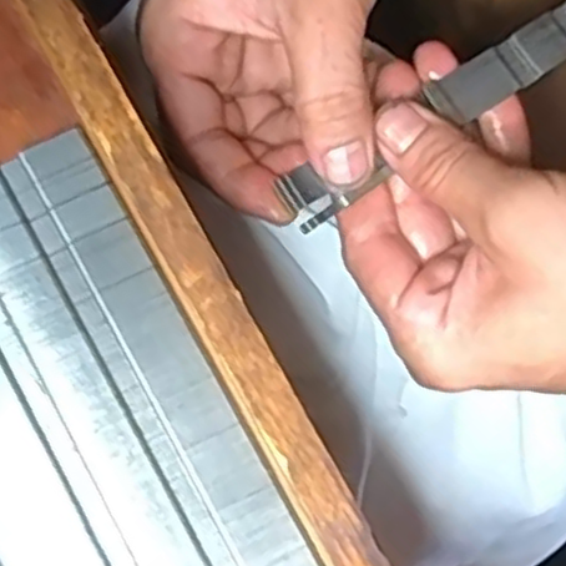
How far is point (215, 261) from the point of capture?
221 mm

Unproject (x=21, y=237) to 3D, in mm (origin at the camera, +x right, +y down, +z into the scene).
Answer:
(-73, -13, 239)

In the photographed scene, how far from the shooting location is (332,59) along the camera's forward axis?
27.5 centimetres

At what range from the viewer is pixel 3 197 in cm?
24.1

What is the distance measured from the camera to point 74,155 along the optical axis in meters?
0.246

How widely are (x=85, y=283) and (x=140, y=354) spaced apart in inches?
1.00

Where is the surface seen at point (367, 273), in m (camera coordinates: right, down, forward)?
(0.027, -0.003, 0.295)

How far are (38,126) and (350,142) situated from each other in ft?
0.334

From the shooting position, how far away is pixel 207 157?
0.303 metres

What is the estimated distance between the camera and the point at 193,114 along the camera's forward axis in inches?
11.87

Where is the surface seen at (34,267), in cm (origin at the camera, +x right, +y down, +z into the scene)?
(-6.9, -0.4, 23.8)

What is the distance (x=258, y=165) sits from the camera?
1.006 ft

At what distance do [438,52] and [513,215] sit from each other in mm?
81

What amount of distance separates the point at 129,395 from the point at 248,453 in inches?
1.43

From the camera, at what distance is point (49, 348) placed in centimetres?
23.5

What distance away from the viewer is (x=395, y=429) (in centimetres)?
39.5

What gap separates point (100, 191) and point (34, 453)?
0.246 ft
